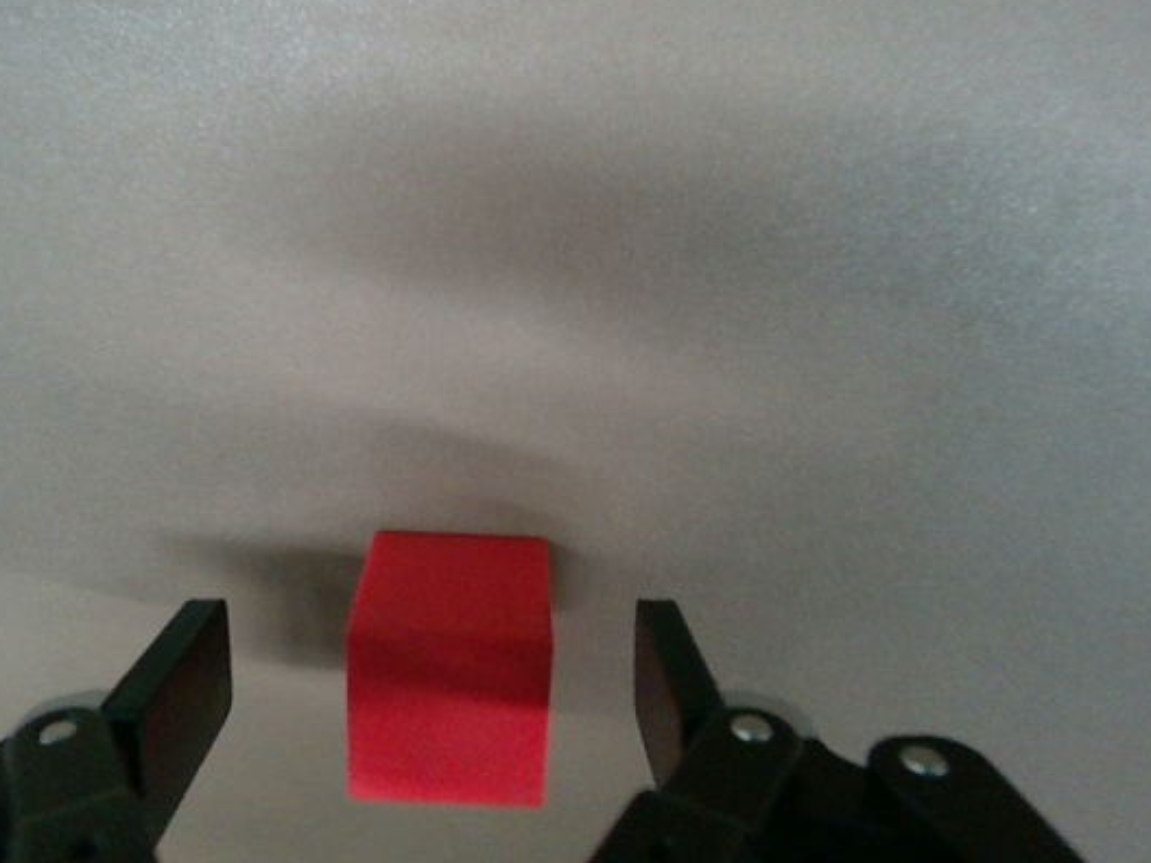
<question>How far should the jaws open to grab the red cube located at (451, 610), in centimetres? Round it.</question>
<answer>3cm.</answer>
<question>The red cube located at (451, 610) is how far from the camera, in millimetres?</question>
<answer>142mm.</answer>
